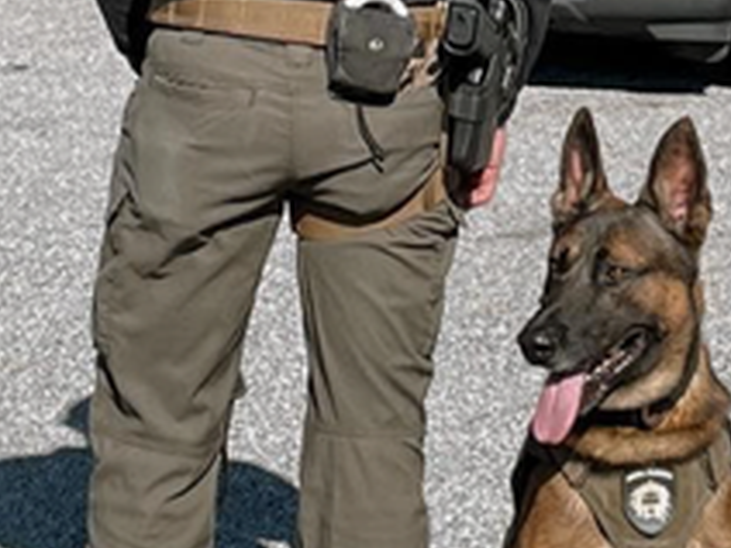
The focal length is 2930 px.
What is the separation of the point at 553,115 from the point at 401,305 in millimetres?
5916

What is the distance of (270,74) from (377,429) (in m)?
0.53

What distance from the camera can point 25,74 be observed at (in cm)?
1065

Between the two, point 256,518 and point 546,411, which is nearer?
point 546,411

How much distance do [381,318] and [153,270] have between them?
1.04 feet

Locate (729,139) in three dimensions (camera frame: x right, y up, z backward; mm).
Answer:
(1168, 433, -9384)

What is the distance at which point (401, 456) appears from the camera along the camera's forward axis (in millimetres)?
4103

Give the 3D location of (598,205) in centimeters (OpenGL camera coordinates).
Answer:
(33, 10, -416)

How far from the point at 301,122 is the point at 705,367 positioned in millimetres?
697

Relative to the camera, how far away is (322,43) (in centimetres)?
390

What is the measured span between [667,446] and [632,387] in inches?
3.7

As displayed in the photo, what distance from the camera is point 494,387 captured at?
268 inches

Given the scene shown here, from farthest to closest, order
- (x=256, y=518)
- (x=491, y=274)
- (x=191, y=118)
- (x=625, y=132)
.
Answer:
1. (x=625, y=132)
2. (x=491, y=274)
3. (x=256, y=518)
4. (x=191, y=118)

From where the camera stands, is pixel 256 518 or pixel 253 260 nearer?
pixel 253 260

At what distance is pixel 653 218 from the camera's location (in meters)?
4.11

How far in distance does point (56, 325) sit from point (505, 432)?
143 cm

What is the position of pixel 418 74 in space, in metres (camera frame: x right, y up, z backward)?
(0.07, 0.27, -3.98)

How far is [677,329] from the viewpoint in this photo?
404 centimetres

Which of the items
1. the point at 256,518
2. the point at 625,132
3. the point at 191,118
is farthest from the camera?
the point at 625,132

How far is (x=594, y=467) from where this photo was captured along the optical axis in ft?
13.3

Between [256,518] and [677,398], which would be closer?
[677,398]

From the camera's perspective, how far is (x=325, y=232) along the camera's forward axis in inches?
159

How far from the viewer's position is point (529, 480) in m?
4.17
